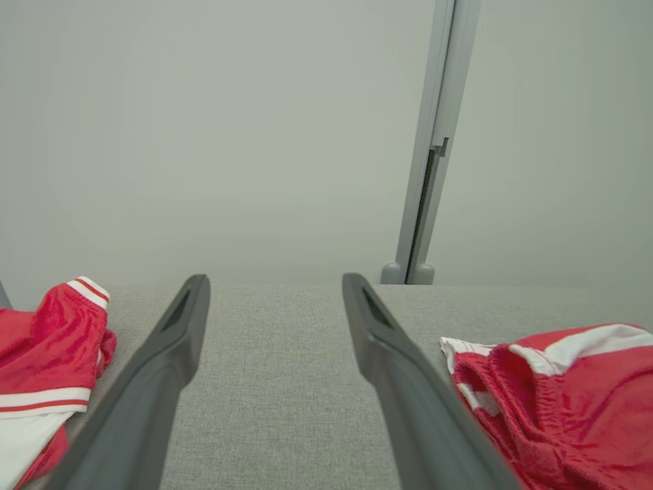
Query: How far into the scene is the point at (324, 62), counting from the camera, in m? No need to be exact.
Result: Approx. 0.60 meters
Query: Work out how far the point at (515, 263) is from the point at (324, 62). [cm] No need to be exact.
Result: Approx. 58 centimeters
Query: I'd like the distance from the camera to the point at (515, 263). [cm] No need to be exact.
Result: Approx. 79 centimeters
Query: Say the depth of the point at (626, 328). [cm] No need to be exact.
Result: Approx. 27 centimeters
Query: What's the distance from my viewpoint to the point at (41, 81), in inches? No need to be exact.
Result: Approx. 22 inches
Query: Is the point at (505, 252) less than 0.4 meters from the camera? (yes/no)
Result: No
